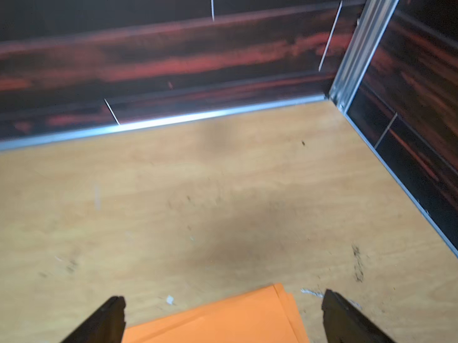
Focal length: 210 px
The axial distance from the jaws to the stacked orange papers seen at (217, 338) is 7.0cm.
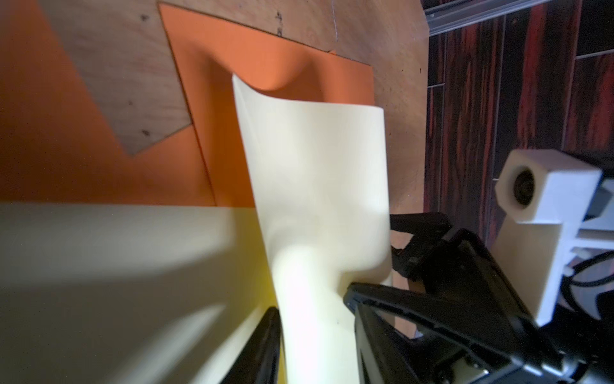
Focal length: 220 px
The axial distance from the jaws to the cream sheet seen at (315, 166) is 3.6cm.
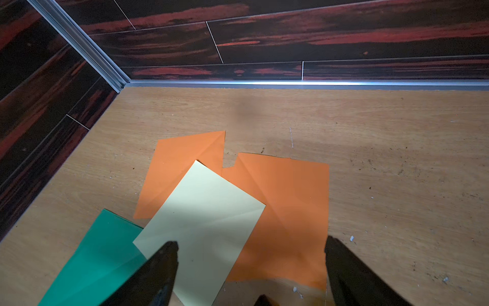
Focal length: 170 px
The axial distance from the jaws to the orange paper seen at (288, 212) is 16.5cm.
